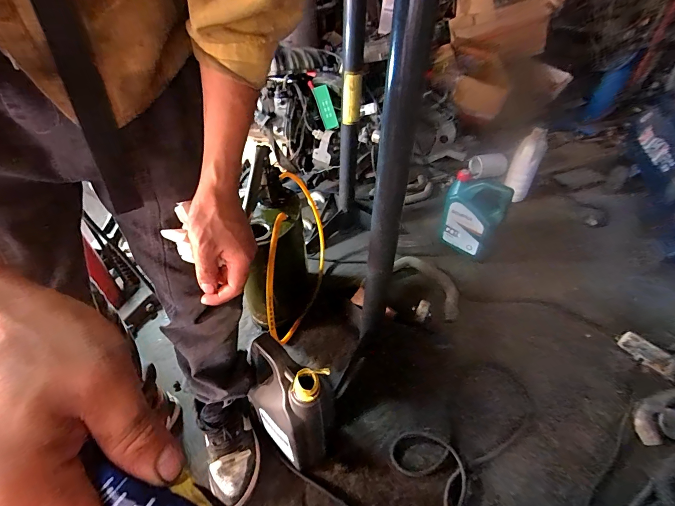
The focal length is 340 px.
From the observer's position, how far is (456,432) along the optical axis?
32.90 inches

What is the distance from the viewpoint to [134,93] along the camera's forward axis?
0.349 m

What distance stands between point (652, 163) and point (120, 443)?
68.42 inches

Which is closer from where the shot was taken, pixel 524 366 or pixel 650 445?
pixel 650 445

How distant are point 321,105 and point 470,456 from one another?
1407mm

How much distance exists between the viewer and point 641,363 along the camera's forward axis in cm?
88.7

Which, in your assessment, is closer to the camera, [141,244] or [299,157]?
[141,244]

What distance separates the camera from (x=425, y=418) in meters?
0.857

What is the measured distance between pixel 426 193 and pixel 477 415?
3.620ft

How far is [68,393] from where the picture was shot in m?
0.128

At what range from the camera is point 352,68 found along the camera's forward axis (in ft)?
3.227

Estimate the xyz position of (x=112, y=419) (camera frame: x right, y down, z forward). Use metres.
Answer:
(-0.094, 0.070, 0.140)

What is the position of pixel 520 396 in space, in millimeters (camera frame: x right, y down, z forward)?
(484, 380, 888)

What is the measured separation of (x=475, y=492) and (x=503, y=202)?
868 mm

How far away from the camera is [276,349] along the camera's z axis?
61.1cm

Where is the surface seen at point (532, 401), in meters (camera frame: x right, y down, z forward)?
(0.510, 0.389, 0.877)

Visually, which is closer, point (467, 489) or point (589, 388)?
point (467, 489)

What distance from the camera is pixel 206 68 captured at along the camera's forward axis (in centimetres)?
33.0

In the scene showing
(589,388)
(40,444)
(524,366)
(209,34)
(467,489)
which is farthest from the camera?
(524,366)

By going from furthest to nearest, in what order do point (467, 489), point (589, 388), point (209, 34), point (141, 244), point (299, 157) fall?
point (299, 157)
point (589, 388)
point (467, 489)
point (141, 244)
point (209, 34)

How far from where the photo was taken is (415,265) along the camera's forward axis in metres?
1.249

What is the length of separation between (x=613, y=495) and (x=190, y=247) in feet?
3.085

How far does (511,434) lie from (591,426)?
18.3 cm
